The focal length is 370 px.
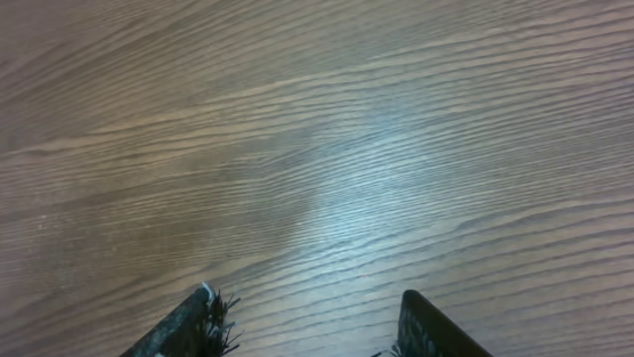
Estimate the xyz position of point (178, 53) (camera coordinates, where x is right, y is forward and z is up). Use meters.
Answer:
(-0.150, 0.397, 0.136)

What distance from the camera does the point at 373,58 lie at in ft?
1.151

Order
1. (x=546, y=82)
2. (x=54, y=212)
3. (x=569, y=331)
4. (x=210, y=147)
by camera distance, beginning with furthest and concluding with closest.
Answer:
(x=54, y=212)
(x=210, y=147)
(x=546, y=82)
(x=569, y=331)

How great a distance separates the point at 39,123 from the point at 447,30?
0.456 m

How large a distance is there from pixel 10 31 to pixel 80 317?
1.196 ft

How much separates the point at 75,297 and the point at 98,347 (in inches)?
2.23

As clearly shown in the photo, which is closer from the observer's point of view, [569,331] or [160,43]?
[569,331]

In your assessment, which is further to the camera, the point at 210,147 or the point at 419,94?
the point at 210,147

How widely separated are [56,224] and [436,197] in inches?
15.42

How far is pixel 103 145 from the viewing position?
398mm

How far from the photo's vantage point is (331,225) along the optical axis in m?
0.335

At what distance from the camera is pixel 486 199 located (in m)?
0.311

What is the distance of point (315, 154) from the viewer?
1.142 ft

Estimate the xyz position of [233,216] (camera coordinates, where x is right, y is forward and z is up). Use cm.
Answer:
(-8.0, 35.5, -3.6)

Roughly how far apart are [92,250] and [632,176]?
0.496 meters

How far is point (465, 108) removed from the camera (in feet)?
1.070

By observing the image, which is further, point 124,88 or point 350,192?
point 124,88

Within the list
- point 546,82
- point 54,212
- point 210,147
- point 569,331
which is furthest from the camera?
point 54,212

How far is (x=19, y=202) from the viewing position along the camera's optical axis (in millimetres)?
410

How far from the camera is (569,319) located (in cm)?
28.6

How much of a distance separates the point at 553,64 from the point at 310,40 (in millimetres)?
221

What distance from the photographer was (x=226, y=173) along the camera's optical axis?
0.363 m

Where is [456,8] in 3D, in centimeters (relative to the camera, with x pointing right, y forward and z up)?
(13.1, 34.2, 15.9)
